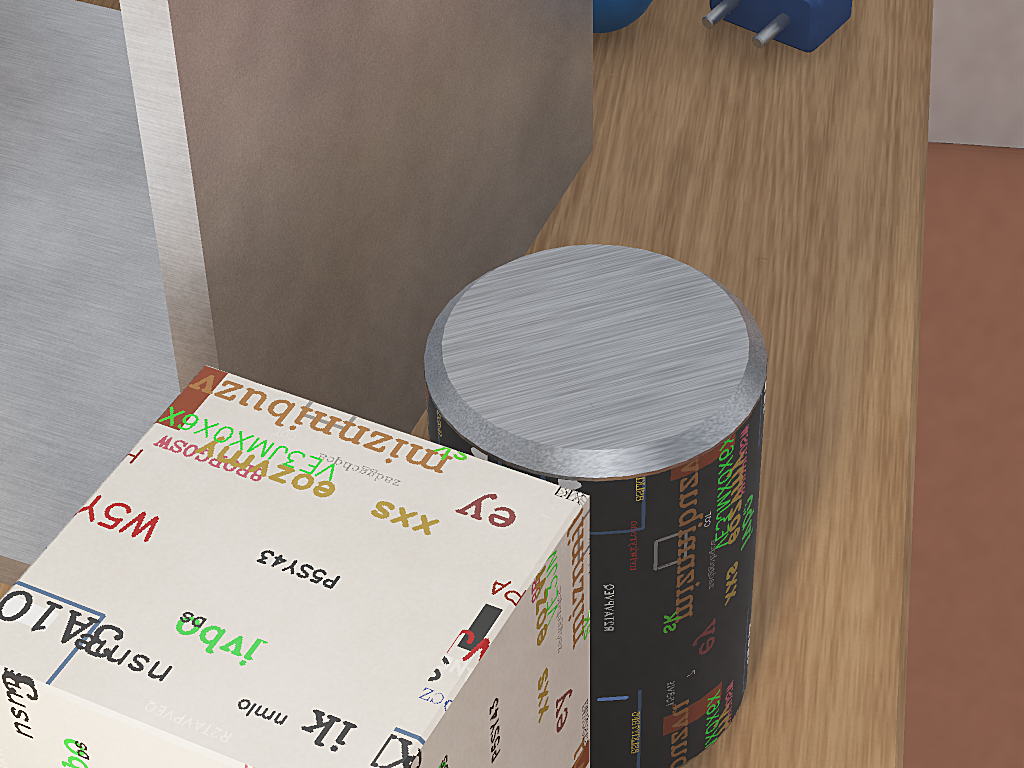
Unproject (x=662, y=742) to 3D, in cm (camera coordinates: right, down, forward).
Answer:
(3.5, 8.3, 56.9)

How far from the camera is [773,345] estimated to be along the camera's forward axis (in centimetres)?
69.2

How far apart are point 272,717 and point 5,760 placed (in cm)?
5.2

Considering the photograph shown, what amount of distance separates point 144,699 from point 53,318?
1.106 ft

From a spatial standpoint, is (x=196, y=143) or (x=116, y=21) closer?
(x=196, y=143)

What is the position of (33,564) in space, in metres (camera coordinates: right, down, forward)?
(-0.075, 0.028, 0.389)

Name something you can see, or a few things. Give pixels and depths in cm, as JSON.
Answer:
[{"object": "can", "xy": [651, 453], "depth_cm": 50.7}]

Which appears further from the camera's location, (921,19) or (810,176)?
(921,19)

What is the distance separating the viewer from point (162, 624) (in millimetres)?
379

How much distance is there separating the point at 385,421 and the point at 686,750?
12.8 centimetres

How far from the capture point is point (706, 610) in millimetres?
547

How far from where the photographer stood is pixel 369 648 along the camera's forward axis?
0.375 m

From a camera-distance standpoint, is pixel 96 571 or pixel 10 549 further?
pixel 10 549

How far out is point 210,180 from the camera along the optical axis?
51.4 cm

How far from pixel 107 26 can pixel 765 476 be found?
0.279 metres

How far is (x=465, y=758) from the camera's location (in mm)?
381

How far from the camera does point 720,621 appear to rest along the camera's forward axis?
0.554 metres

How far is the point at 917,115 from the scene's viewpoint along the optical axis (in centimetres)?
76.9
